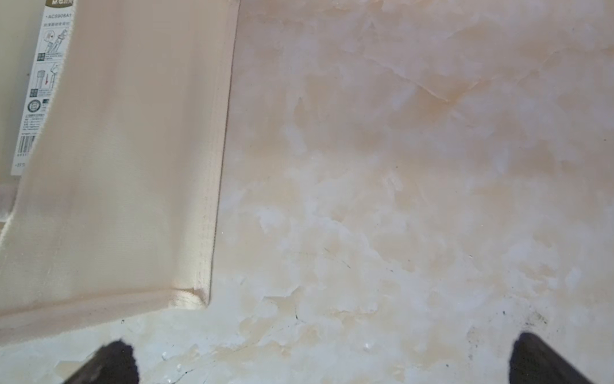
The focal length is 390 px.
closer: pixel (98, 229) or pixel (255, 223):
pixel (98, 229)
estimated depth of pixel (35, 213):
165mm
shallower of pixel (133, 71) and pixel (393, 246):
pixel (133, 71)
